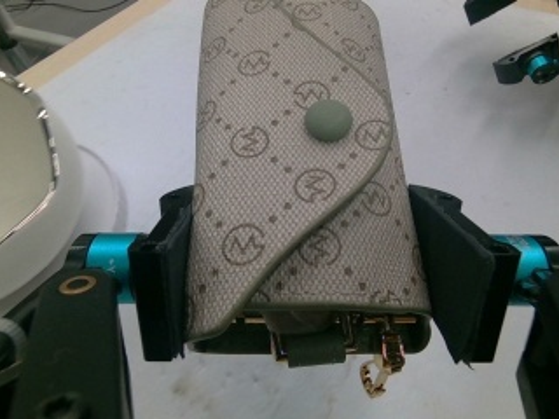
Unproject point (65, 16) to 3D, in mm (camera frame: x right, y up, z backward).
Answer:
(-1015, 915, -1765)

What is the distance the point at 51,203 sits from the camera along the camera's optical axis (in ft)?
0.600

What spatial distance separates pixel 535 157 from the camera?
0.922 feet

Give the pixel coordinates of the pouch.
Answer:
(299, 164)

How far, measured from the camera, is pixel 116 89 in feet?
1.155

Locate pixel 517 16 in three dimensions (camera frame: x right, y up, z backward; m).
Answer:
(0.254, 0.206, -0.406)

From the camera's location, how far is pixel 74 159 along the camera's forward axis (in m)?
0.202

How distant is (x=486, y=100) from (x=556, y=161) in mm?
78

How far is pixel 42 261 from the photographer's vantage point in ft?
0.645

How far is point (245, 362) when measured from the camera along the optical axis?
20.0 cm

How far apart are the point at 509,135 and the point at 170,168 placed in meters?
0.263

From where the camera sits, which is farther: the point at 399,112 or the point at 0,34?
the point at 0,34

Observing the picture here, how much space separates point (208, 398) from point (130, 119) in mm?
239

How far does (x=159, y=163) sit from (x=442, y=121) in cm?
22.8

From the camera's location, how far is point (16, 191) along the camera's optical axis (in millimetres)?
235

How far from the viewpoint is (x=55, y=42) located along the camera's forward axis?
149.2 cm

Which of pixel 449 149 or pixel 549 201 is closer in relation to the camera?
pixel 549 201

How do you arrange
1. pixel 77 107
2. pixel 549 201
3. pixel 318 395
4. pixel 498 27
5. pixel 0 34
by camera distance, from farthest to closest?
pixel 0 34 → pixel 498 27 → pixel 77 107 → pixel 549 201 → pixel 318 395
